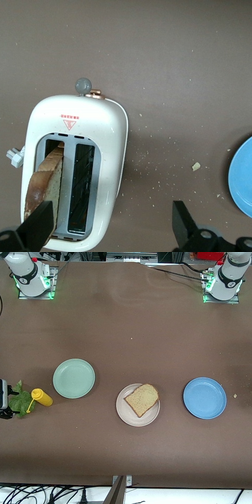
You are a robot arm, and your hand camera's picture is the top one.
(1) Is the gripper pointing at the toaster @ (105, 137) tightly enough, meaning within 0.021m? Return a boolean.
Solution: False
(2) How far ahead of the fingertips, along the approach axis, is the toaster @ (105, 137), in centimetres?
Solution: 10.3
